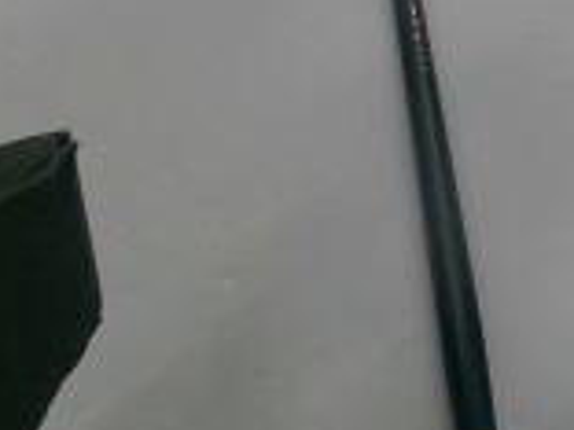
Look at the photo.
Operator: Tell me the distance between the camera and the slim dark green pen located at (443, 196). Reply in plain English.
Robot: The slim dark green pen located at (443, 196) has a depth from the camera of 15.3 centimeters.
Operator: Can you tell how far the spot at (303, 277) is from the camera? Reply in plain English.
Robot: Along the camera's viewing axis, the spot at (303, 277) is 15.5 centimeters out.
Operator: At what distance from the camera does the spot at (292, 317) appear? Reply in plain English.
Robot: In this image, the depth of the spot at (292, 317) is roughly 15.3 centimeters.
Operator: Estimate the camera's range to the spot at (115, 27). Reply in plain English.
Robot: The spot at (115, 27) has a depth from the camera of 16.9 centimeters.
